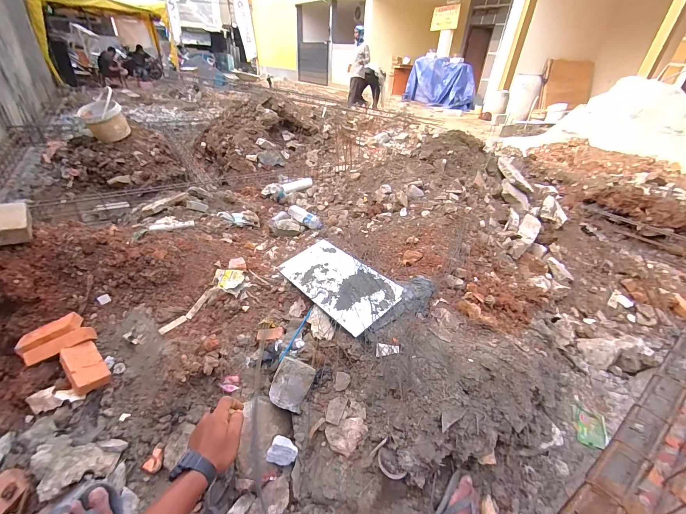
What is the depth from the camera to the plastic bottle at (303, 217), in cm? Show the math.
Opposite edges: (288, 209), (321, 227)
True span across the line of sight: about 20.3 cm
Span in pixels = sqrt((321 - 288)^2 + (227 - 209)^2) = 38 px
Focal length: about 310 px
Distance = focal length * true span / span in pixels = 310 * 20.3 / 38 = 165.6 cm
